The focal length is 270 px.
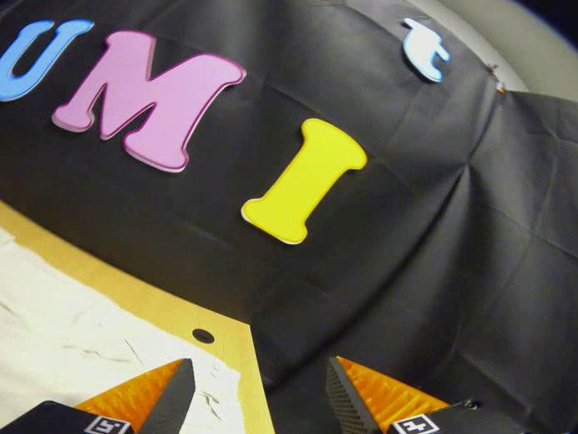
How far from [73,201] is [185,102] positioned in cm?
37.3

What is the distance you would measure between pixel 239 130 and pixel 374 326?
2.311ft

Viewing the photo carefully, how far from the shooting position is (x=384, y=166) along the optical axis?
647mm

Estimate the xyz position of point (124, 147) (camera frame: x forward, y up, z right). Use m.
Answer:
(0.484, 0.182, -0.348)

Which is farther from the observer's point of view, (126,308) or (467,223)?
(467,223)

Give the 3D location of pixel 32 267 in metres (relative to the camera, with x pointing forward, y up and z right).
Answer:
(0.362, -0.102, -0.537)

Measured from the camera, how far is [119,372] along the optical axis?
30.0 centimetres

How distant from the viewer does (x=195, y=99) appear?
491 mm

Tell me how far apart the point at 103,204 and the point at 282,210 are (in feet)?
1.39

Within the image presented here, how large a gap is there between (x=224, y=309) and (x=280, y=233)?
0.29m

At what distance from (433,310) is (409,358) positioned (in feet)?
0.61

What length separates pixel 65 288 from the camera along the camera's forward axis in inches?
15.39

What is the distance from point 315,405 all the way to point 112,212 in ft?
2.98

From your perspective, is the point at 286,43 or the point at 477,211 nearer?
the point at 286,43

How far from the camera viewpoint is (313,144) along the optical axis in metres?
0.58

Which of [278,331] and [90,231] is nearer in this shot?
[90,231]

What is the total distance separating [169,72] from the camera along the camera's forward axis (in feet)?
1.49

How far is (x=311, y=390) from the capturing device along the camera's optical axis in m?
0.72

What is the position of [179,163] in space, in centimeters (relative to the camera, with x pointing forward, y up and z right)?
(52.6, 13.4, -22.9)

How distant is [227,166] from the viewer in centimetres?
55.8

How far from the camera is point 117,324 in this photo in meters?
0.40
